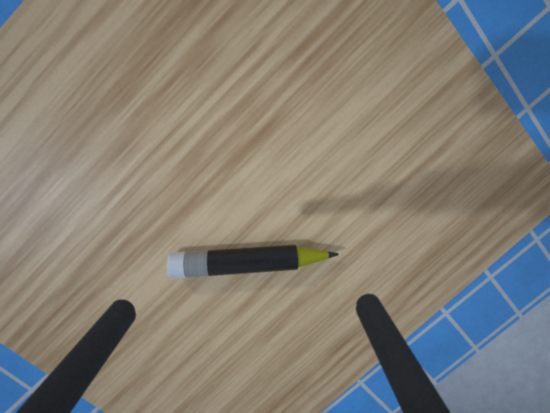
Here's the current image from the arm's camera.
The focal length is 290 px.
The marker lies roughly 8.8 cm from the fingertips.
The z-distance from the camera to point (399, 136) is 20.4 cm.
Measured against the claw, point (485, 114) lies right.
